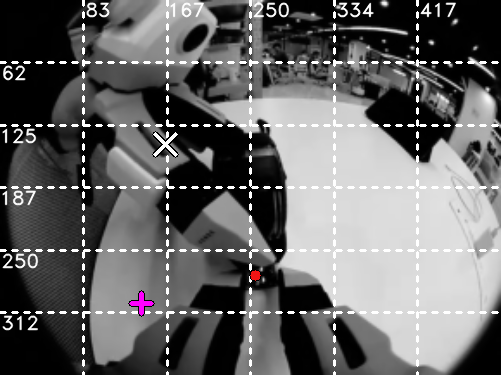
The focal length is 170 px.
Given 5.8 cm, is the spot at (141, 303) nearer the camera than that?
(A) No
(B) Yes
A
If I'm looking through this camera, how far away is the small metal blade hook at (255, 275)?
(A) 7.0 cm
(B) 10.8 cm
B
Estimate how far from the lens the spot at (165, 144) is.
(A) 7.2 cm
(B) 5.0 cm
A
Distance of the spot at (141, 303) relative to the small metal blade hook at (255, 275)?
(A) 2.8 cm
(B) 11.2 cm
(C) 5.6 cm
B
